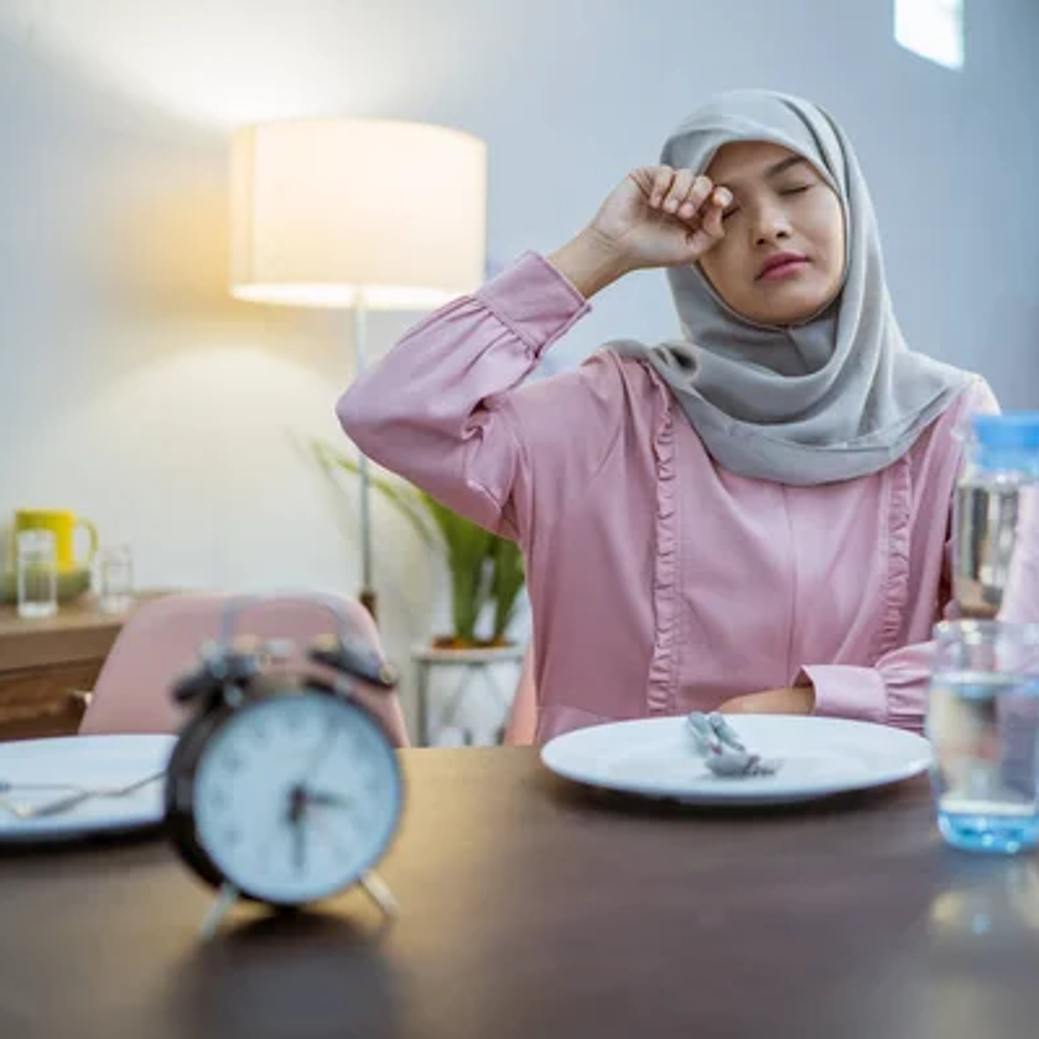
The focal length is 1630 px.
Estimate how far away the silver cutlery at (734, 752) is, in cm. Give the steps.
Edges: (693, 712), (766, 775)
Physical span ≈ 6.1 cm
Apparent span = √((766 - 693)² + (775 - 712)²) = 96 px
Depth = focal length × physical span / apparent span = 1630 × 6.1 / 96 = 103.6 cm
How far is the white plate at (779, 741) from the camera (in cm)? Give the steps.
Edges: (542, 758), (931, 758)
Physical span ≈ 24.5 cm
Apparent span = 931 - 542 = 389 px
Depth = focal length × physical span / apparent span = 1630 × 24.5 / 389 = 102.7 cm
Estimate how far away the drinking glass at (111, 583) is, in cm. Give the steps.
Edges: (114, 545), (114, 613)
Physical span ≈ 11.6 cm
Apparent span = 613 - 545 = 68 px
Depth = focal length × physical span / apparent span = 1630 × 11.6 / 68 = 278.1 cm
